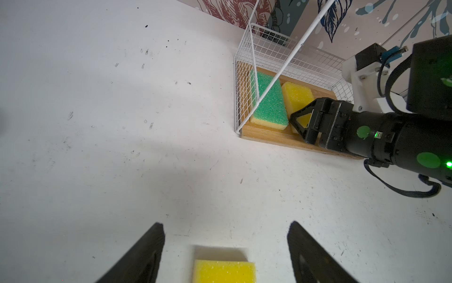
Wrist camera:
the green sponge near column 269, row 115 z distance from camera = 28.2 centimeters
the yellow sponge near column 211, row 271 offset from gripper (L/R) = Left by 1.4 centimeters
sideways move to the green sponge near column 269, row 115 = Right by 8.1 centimeters
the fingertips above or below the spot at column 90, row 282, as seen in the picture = Above
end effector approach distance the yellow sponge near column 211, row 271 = 3.0 centimeters
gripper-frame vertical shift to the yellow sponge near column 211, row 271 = Down by 10.5 centimeters
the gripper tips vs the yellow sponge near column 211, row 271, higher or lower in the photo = Higher
